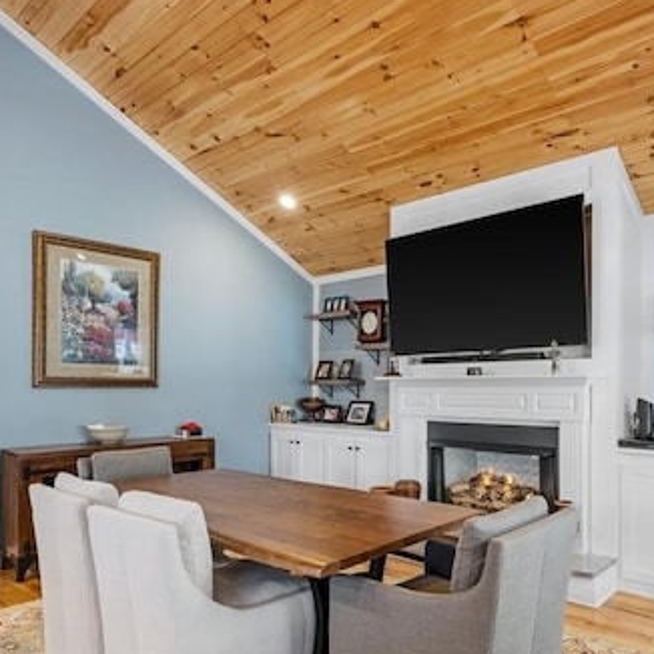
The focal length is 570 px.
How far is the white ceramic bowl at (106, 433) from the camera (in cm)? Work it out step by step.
Edges: (84, 429), (127, 432)
Actual span: about 32.5 cm
Span in pixels = sqrt((127 - 84)^2 + (432 - 429)^2) = 43 px
Distance from the camera = focal length * actual span / span in pixels = 570 * 32.5 / 43 = 430.8 cm
